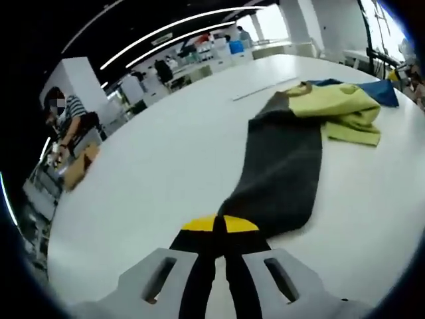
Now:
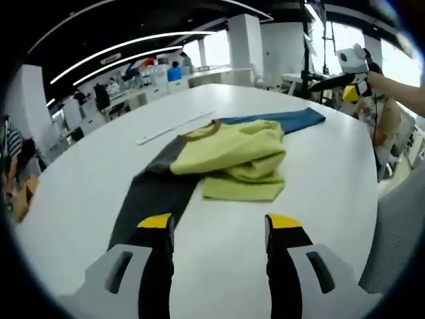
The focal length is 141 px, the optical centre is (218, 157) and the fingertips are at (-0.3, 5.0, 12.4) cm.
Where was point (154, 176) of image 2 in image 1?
[271, 121]
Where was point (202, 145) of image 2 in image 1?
[304, 99]
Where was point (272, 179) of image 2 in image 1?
[371, 129]
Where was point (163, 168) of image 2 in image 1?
[282, 113]
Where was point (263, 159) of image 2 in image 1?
[368, 110]
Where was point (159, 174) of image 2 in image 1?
[278, 119]
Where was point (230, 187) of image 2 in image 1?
[346, 131]
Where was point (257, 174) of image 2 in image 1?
[365, 121]
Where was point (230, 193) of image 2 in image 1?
[347, 135]
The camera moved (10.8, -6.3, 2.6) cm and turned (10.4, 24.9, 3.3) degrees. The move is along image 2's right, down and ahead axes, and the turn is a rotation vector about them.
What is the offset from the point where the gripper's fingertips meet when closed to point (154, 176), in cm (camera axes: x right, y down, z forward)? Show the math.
Match in image 1: (271, 121)
Lens distortion: too large to triangulate
Depth ≈ 25.3 cm
Right of the camera ≈ -12.4 cm
Down from the camera ≈ 3.7 cm
Offset = (right, down, depth) - fingertips = (-12.4, 3.7, 25.3) - (-0.3, 5.0, 12.4) = (-12.1, -1.3, 12.9) cm
Would the fingertips close on that exact spot? no
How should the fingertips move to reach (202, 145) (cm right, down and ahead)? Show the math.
Match in image 1: (304, 99)
Lens distortion: too large to triangulate
Depth ≈ 31.7 cm
Right of the camera = (x - centre x) * depth / focal length = (202 - 218) * 31.7 / 141 = -3.6 cm
Down from the camera = (y - centre y) * depth / focal length = (145 - 157) * 31.7 / 141 = -2.7 cm
Offset = (right, down, depth) - fingertips = (-3.6, -2.7, 31.7) - (-0.3, 5.0, 12.4) = (-3.3, -7.7, 19.3) cm
Would the fingertips close on that exact spot? no
